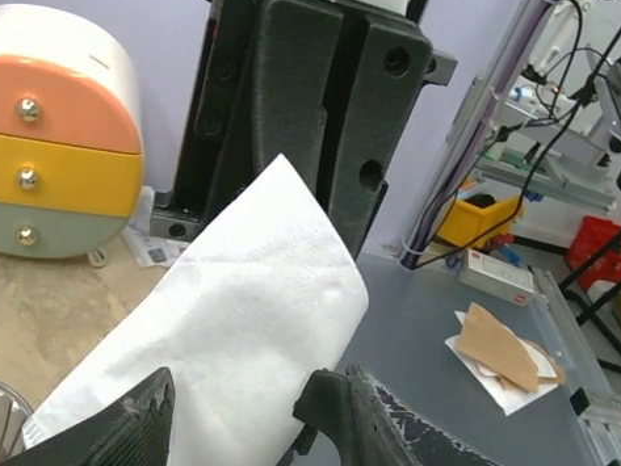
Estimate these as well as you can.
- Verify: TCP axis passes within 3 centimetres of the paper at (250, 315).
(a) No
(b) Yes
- b
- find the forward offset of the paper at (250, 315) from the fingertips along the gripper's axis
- 1.2 centimetres
